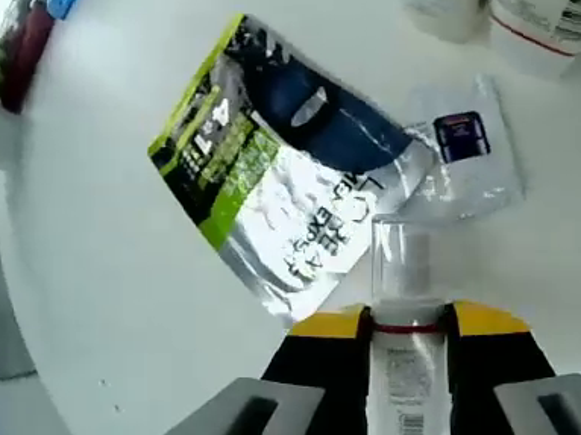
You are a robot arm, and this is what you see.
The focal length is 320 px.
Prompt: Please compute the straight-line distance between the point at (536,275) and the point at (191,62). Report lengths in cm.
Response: 24.5 cm

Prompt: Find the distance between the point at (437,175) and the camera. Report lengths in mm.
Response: 128 mm

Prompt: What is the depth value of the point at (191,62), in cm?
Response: 20.5 cm

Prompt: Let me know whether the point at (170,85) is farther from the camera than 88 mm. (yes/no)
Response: yes

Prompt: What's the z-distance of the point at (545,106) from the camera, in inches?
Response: 4.1 in

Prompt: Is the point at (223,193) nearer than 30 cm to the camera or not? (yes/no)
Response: yes

